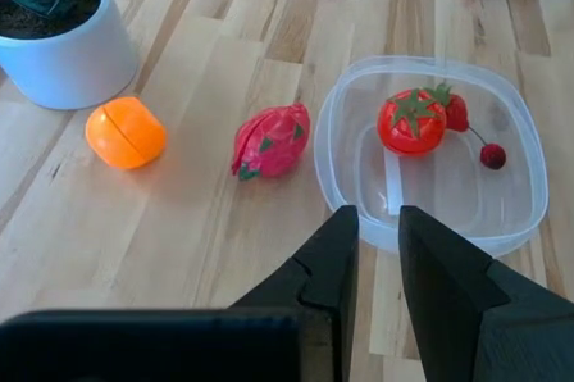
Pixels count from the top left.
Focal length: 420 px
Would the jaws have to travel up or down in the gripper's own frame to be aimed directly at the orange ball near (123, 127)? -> Down
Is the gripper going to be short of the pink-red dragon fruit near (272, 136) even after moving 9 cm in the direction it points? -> Yes
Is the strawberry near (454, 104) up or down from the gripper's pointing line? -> Down
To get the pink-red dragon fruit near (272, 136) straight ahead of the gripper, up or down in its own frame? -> Down
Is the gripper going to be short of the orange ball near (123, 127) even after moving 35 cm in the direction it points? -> No
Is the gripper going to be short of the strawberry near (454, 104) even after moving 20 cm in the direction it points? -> Yes
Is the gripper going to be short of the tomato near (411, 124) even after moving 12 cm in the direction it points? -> Yes
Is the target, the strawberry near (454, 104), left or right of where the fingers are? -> right
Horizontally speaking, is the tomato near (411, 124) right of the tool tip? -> Yes
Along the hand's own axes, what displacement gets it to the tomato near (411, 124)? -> 4.0 cm right, then 3.4 cm down, then 22.5 cm forward
